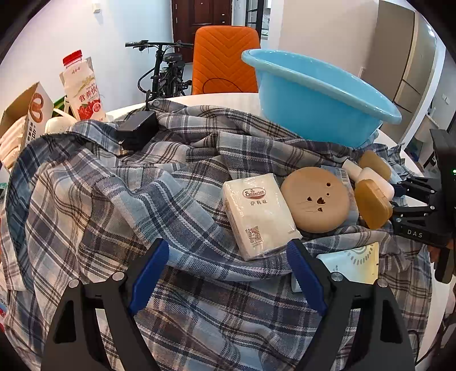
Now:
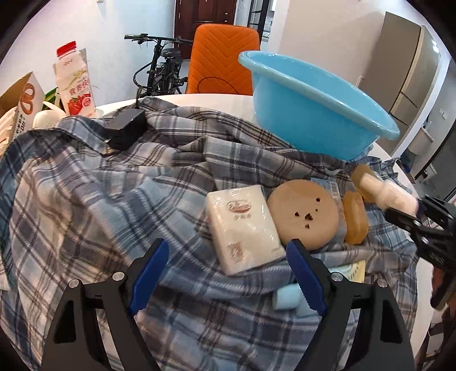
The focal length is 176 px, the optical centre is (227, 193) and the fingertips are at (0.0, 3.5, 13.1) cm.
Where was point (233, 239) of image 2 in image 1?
[251, 224]
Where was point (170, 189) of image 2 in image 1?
[186, 182]
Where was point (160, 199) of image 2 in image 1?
[178, 191]
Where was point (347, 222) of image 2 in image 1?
[359, 206]
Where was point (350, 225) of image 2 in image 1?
[361, 208]
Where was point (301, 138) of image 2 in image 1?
[307, 128]
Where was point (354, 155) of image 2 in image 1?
[360, 142]
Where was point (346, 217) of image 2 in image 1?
[357, 201]
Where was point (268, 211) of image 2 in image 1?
[282, 196]
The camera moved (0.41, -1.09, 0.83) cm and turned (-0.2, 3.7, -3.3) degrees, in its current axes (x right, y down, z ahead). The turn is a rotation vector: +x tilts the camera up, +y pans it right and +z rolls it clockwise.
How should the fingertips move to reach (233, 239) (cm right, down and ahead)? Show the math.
Same point in image 1: (251, 224)
Lens distortion: small
With the camera's turn undone = (251, 224) rotated by (0.2, -3.7, 3.3) degrees = (238, 224)
Parallax in y = 224 − 239 = -15 px
Pixels from centre = 224 − 193 = 31 px
Depth = (focal length × move down − pixels from centre × move ahead) ÷ parallax = (176 × (-1.09) − 31 × 0.83) ÷ (-15) = (-191.84 − 25.73) ÷ (-15) = -217.57 ÷ (-15) = 14.5 cm
Right of the camera = (x − centre x) × depth ÷ focal length = (233 − 227) × 14.5 ÷ 176 = 0.5 cm
Down from the camera = (y − centre y) × depth ÷ focal length = (239 − 193) × 14.5 ÷ 176 = 3.8 cm
From the fingertips = (right, down, depth) − fingertips = (0.5, 3.8, 14.5) − (0.0, 3.5, 13.1) = (0.5, 0.3, 1.4) cm
Would closing now pinch that exact spot? maybe
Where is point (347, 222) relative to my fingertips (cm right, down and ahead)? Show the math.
Same point in image 1: (359, 206)
Lens distortion: too large to triangulate
Depth by eye ≈ 15.9 cm
Right of the camera ≈ 13.3 cm
Down from the camera ≈ 3.3 cm
From the fingertips = (right, down, depth) − fingertips = (13.3, 3.3, 15.9) − (0.0, 3.5, 13.1) = (13.3, -0.2, 2.8) cm
Would closing now pinch that exact spot? no
